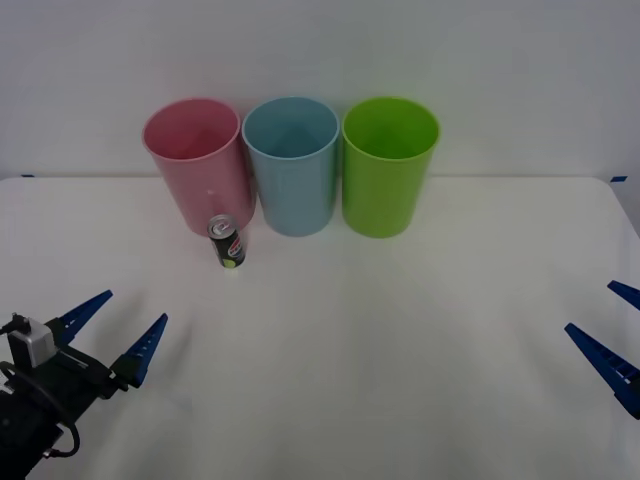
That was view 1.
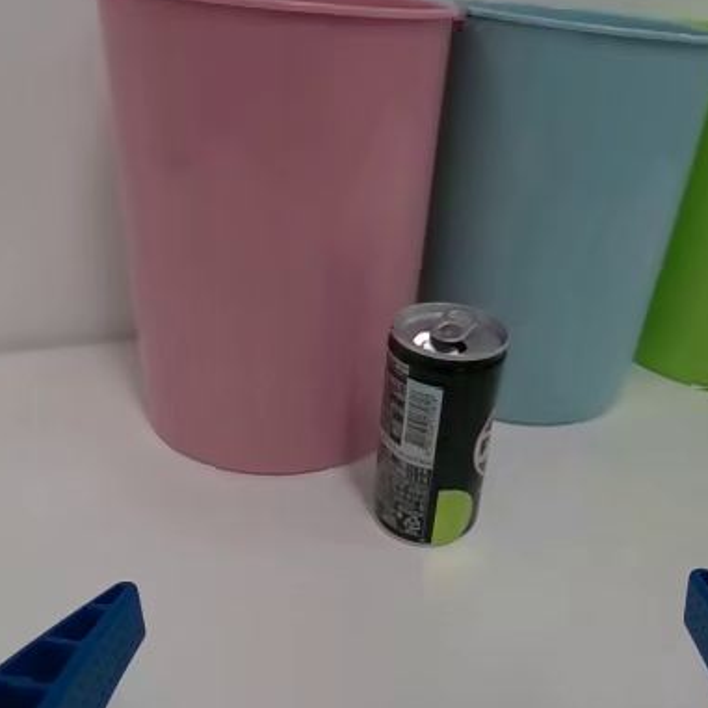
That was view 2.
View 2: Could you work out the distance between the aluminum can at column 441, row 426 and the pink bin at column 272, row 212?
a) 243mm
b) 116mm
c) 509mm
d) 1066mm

b) 116mm

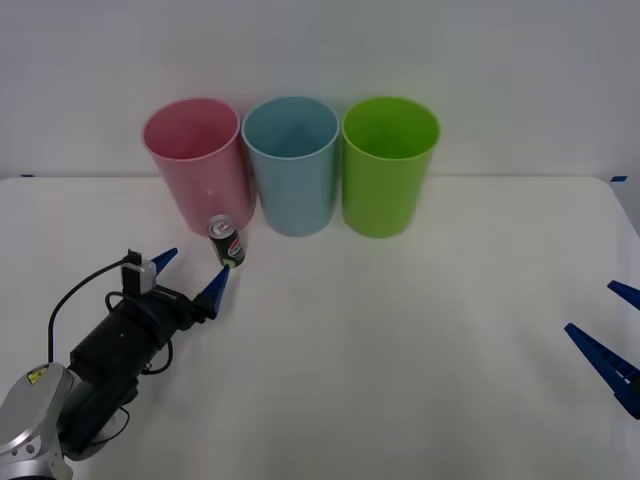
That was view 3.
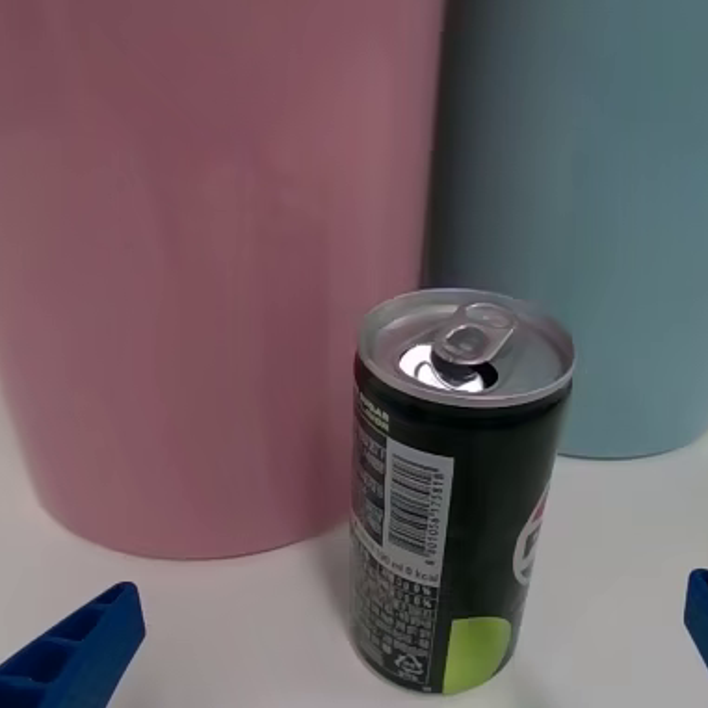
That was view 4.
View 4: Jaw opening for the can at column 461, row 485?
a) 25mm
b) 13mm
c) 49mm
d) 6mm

c) 49mm

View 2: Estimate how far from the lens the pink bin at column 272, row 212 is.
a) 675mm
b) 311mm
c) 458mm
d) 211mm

b) 311mm

